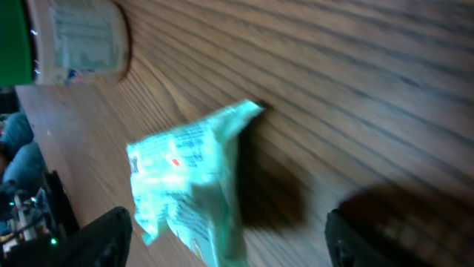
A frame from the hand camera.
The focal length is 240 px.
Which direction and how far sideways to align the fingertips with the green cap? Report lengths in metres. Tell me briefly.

About 0.13 meters to the left.

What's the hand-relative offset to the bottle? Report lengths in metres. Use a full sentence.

Move 0.11 meters to the left, 0.06 meters up and 0.09 meters forward.

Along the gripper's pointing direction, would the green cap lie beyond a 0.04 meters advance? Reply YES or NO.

YES

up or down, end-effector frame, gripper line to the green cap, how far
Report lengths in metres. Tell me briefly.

It's 0.06 meters up.

